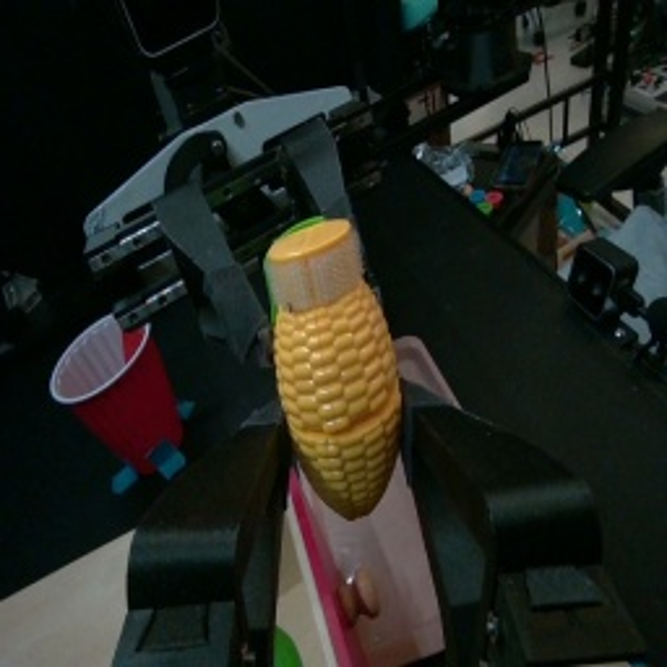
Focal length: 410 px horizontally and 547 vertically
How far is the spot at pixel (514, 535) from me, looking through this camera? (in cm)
7.2 centimeters
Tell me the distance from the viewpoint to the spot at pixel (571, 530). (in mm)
72 millimeters
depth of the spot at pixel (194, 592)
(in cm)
7.0 centimeters
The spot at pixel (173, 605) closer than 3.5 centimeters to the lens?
no
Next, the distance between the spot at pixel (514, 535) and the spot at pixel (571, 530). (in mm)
11 millimeters
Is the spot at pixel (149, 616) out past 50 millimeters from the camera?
yes
